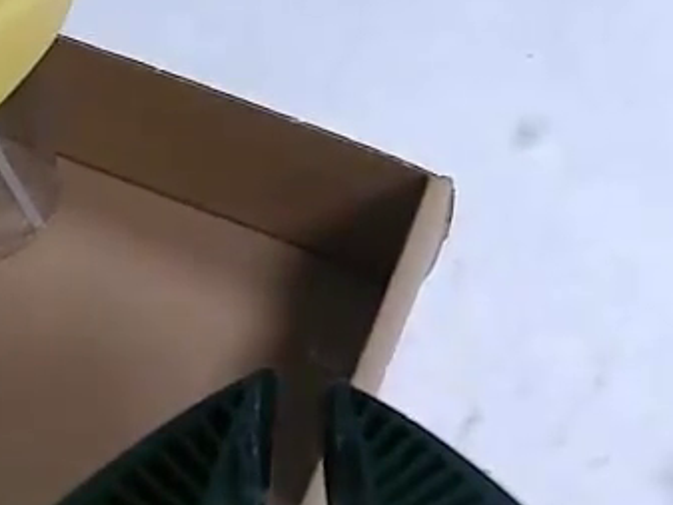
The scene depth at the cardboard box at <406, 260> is 214 millimeters.
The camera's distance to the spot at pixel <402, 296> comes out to 209 millimeters.
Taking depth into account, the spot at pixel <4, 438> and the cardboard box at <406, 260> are 118 millimeters apart.
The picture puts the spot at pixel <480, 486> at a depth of 110 millimeters.
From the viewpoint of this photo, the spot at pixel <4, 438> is 240 millimeters away.
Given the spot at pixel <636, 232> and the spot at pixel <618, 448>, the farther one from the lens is the spot at pixel <636, 232>.
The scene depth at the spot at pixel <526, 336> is 270 millimeters.
